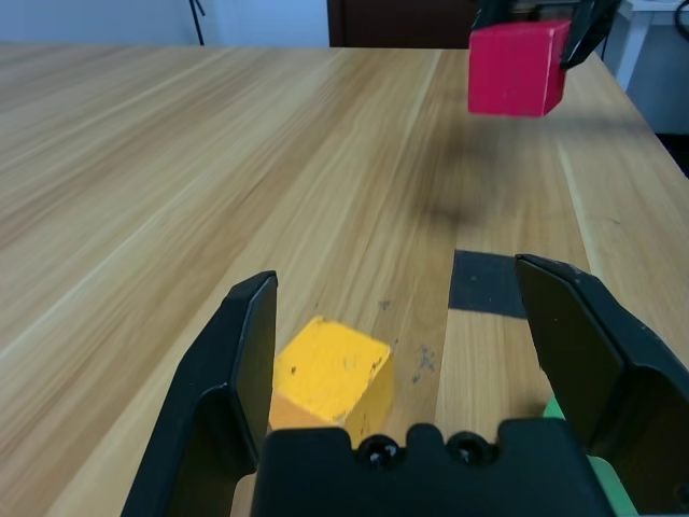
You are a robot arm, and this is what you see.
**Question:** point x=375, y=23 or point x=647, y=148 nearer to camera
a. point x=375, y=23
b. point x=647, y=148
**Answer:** b. point x=647, y=148

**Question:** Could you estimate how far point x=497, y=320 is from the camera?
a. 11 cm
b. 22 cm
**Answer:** b. 22 cm

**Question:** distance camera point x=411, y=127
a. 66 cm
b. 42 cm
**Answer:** b. 42 cm

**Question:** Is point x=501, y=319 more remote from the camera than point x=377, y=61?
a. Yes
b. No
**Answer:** b. No

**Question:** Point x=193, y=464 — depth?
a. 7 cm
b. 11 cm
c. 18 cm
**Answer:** a. 7 cm

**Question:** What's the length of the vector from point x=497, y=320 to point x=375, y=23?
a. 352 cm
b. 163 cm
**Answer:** b. 163 cm

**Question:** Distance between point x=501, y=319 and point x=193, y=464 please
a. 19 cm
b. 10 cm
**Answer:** a. 19 cm

